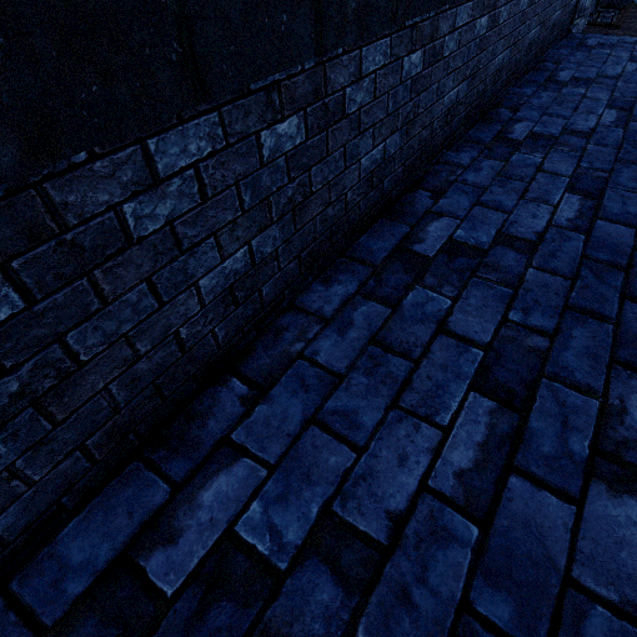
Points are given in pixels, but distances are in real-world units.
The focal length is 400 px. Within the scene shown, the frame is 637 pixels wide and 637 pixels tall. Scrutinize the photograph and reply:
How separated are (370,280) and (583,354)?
1.19 m

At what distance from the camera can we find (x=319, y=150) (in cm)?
200

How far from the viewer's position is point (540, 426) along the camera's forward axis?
5.61 feet

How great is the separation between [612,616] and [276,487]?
1175mm

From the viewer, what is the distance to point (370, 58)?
2.04m

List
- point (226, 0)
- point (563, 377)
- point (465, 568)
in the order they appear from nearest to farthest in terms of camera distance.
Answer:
point (226, 0) → point (465, 568) → point (563, 377)

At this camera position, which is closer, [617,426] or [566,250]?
[617,426]

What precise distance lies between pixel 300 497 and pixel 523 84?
18.0 ft

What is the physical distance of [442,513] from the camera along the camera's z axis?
1518 mm

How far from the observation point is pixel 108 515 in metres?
1.61

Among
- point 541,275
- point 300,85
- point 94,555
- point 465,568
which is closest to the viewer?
point 465,568

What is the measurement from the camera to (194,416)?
1.88 meters

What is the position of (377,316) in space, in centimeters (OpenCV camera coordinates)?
(33, -2, 219)

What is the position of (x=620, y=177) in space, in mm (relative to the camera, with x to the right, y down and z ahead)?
(2476, -1154, 3064)

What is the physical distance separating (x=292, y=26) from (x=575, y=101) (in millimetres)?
4258

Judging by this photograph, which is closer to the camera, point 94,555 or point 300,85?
point 94,555

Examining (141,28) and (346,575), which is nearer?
(141,28)

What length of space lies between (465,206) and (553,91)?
9.87ft

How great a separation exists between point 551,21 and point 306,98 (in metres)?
5.73

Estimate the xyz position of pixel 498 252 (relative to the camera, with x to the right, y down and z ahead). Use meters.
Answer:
(1.19, -0.44, 2.54)

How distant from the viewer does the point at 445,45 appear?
2.72 meters

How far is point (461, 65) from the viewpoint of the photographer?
3.11 meters

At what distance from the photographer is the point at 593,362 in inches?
74.8
